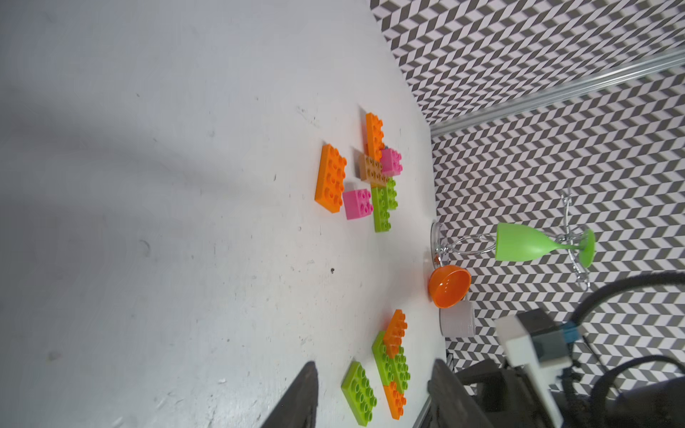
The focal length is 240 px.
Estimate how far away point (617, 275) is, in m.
0.635
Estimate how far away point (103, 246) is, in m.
0.110
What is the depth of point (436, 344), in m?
0.624
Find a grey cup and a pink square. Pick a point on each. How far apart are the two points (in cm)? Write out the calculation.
Grey cup: pixel (457, 318), depth ~ 65.6 cm
Pink square: pixel (356, 203), depth ~ 29.0 cm
Offset across the image ~ 36.5 cm
Depth offset = 65.6 - 29.0 = 36.6 cm
Total distance = sqrt(offset across the image**2 + depth offset**2) = sqrt(36.5**2 + 36.6**2) = 51.7 cm
